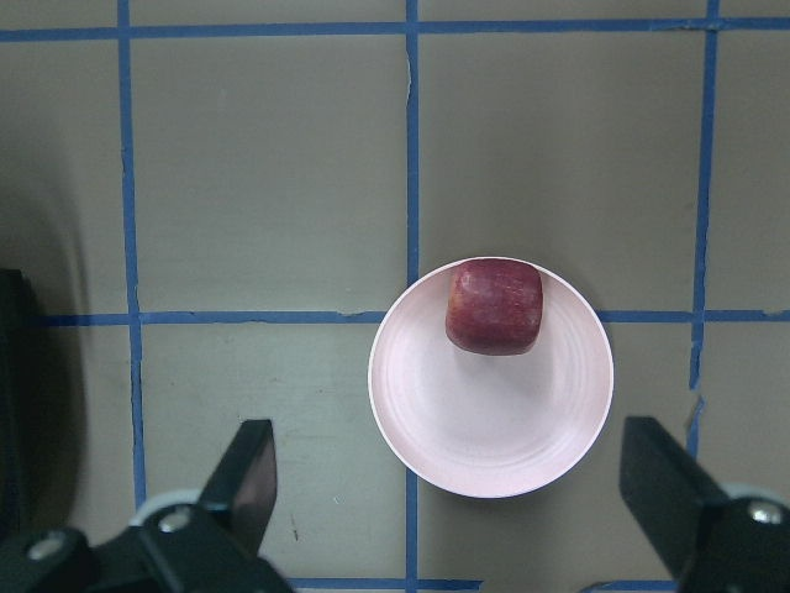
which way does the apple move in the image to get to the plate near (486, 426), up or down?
down
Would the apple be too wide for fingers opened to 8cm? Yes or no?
no
